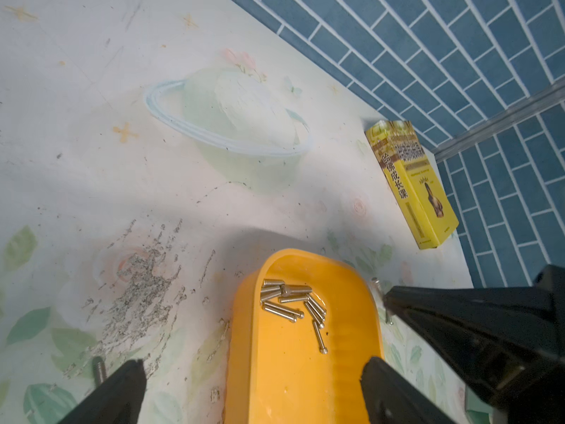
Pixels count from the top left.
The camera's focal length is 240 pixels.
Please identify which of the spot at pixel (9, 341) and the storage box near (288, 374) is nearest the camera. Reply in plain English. That's the spot at pixel (9, 341).
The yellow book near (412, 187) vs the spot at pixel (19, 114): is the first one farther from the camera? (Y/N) Y
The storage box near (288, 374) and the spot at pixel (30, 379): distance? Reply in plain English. Approximately 21.8 centimeters.
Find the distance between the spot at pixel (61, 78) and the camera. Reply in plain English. I'd estimate 20.8 centimeters.
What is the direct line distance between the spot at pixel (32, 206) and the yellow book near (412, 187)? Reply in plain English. My estimate is 58.7 centimeters.
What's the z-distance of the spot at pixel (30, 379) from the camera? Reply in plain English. The camera is 13.2 centimeters from the spot at pixel (30, 379).
